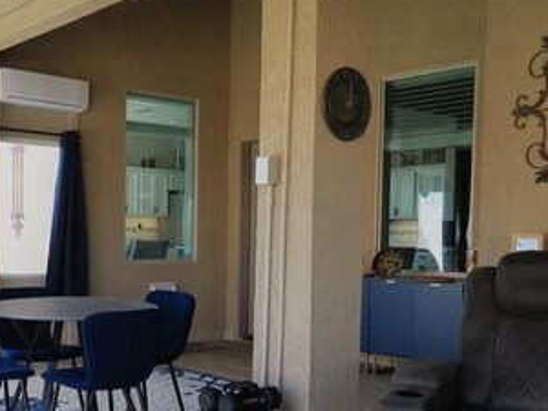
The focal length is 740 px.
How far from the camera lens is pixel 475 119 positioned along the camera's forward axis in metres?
6.17

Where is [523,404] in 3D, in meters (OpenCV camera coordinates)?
(1.01, 0.82, 3.14)

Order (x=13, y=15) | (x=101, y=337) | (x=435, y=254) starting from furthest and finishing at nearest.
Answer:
(x=435, y=254) > (x=13, y=15) > (x=101, y=337)

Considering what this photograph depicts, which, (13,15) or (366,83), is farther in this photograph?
(13,15)

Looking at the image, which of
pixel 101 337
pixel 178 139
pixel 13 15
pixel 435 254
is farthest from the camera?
pixel 178 139

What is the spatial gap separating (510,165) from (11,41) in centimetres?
369

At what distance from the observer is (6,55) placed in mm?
6336

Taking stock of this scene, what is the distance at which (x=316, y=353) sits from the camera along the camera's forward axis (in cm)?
328

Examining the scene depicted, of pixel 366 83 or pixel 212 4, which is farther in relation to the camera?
pixel 212 4

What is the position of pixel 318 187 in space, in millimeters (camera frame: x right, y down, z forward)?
(187, -74, 3319)

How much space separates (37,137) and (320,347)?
4150 millimetres

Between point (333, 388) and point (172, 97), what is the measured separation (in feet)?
15.9

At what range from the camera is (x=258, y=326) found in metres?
3.47

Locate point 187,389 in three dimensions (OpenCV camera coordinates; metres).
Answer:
(-0.64, 1.38, 5.42)

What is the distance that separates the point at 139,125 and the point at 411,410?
17.0 ft

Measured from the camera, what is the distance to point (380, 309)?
617cm

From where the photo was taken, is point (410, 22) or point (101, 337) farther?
point (410, 22)

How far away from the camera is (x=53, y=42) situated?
21.7ft

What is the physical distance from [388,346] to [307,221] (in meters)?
3.11

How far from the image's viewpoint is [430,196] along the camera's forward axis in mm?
6509

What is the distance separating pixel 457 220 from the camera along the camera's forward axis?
6.33m

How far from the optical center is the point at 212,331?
25.7 feet

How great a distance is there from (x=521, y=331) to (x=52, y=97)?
4553 millimetres
